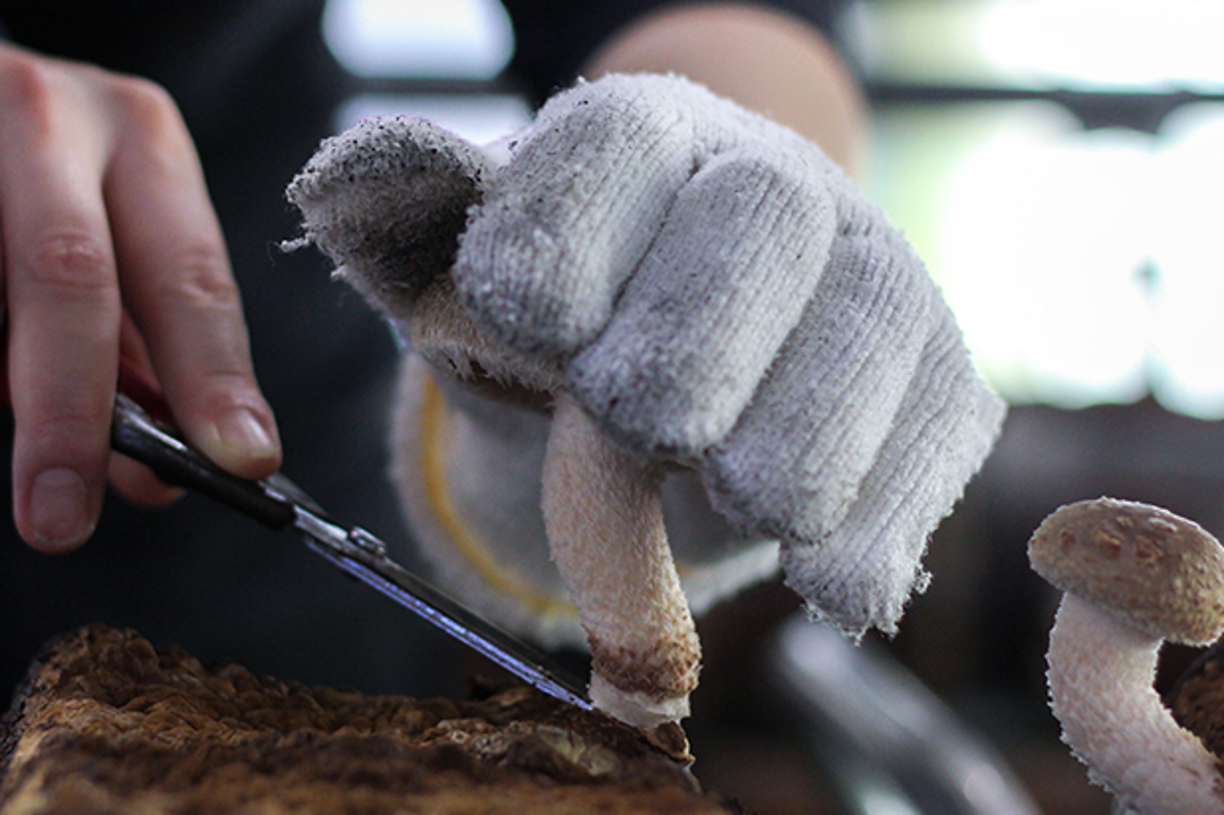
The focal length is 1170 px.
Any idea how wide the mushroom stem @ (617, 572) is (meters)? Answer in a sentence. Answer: For the mushroom stem @ (617, 572), the width is 0.019 meters.
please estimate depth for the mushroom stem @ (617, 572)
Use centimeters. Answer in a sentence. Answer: The distance between the lens and the mushroom stem @ (617, 572) is 20.6 centimeters.
